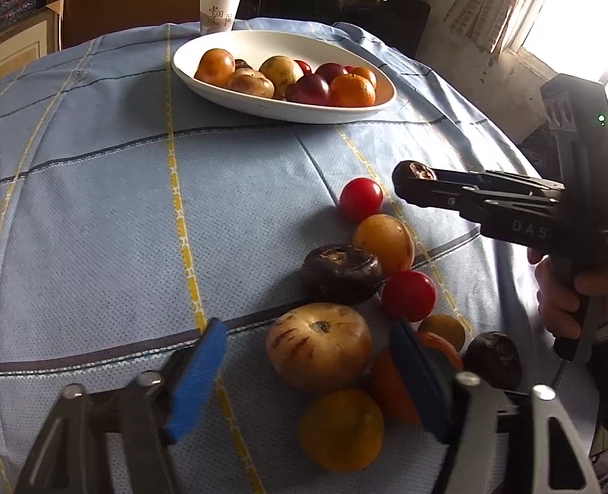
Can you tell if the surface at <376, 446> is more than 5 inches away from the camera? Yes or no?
No
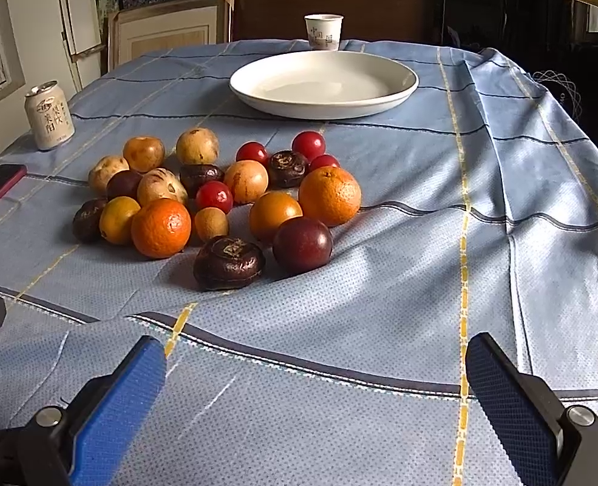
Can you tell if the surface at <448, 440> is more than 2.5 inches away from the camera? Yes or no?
Yes
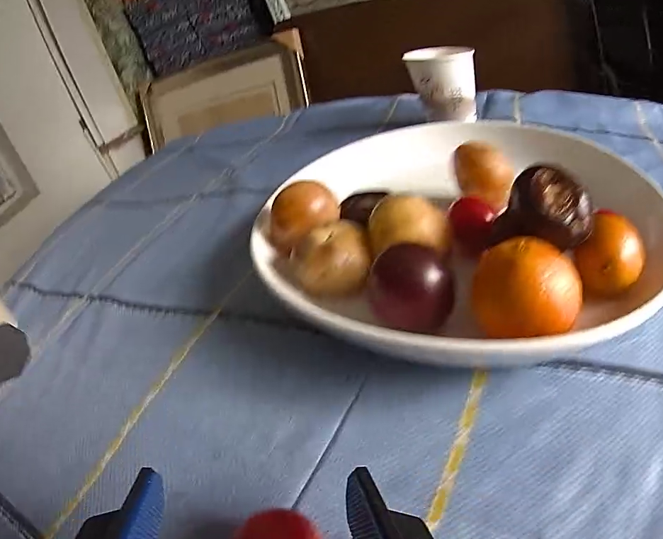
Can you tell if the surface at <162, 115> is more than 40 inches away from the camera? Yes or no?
Yes
